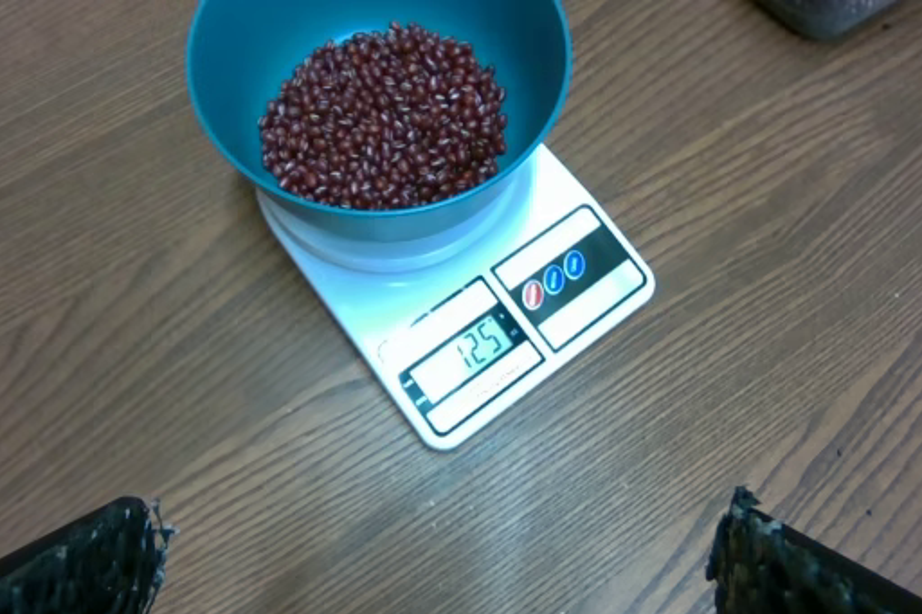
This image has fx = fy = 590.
the smooth blue plastic bowl at (253, 35) offset above or below gripper aim (wrist camera) = up: 0.075m
the smooth blue plastic bowl at (253, 35) L/R = left
the scale at (469, 307) left-right relation to gripper = right
